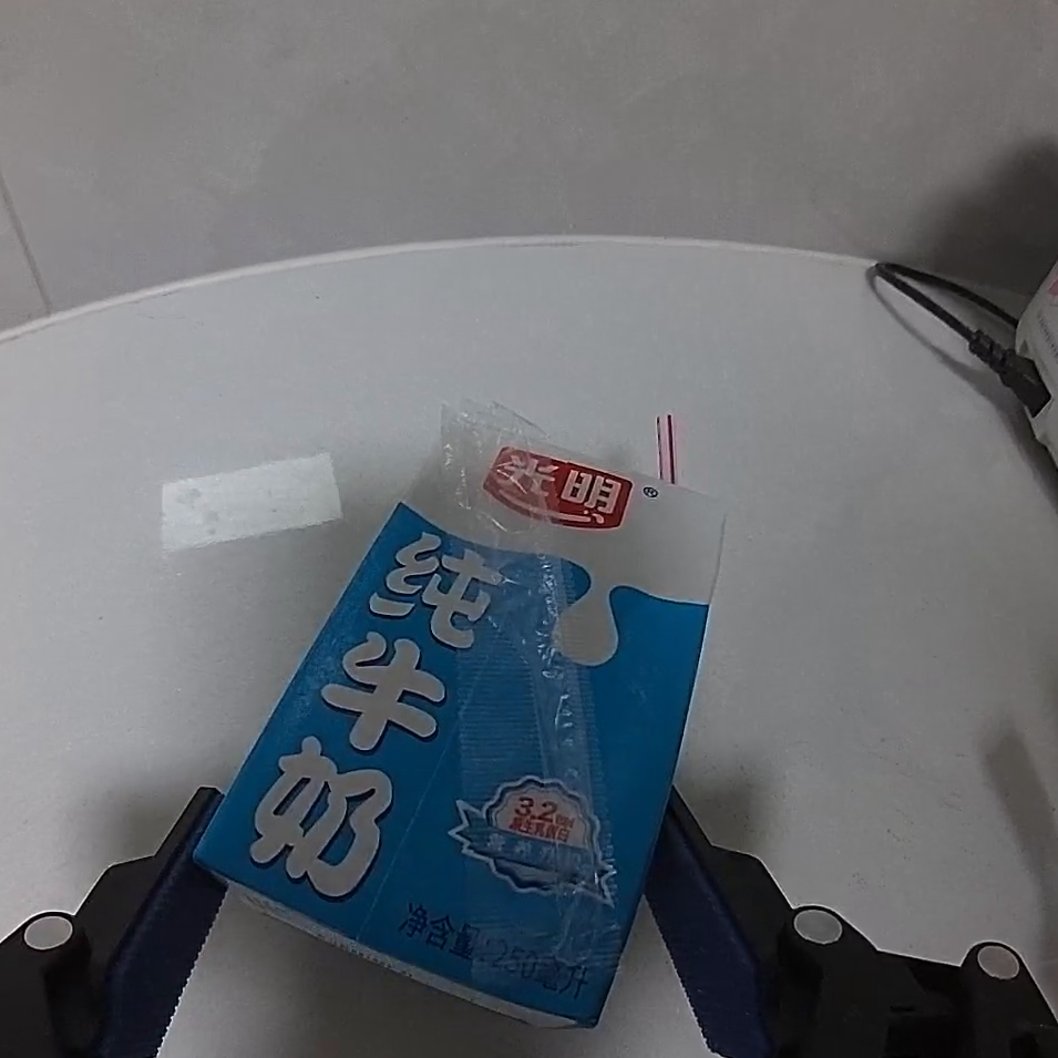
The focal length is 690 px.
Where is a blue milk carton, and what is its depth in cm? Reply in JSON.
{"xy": [450, 794], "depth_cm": 9.8}
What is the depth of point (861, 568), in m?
0.190
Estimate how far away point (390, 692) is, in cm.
10.6
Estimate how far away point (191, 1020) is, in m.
0.126
